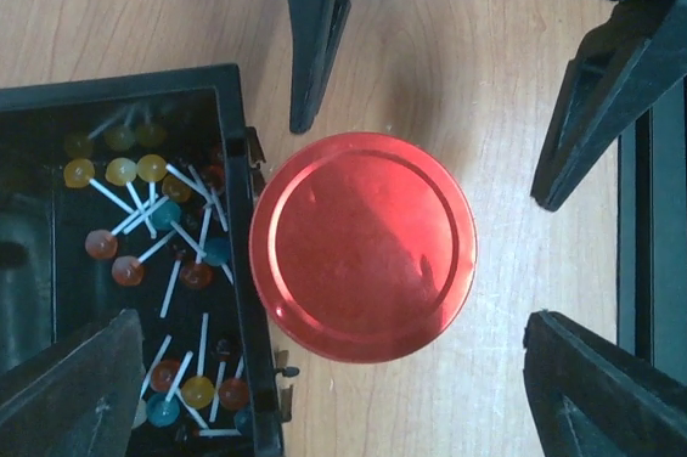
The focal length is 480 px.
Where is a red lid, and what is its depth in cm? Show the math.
Location: (364, 235)
Edges: (362, 134), (362, 361)
Size in pixels = 361 - 134 = 227 px
Actual size ≈ 6.1 cm
Depth = focal length * actual size / size in pixels = 480 * 6.1 / 227 = 12.9 cm
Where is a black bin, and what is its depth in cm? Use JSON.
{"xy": [26, 287], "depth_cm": 22.3}
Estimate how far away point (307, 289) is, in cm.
12.6
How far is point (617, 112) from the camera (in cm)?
15.0
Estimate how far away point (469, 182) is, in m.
0.26
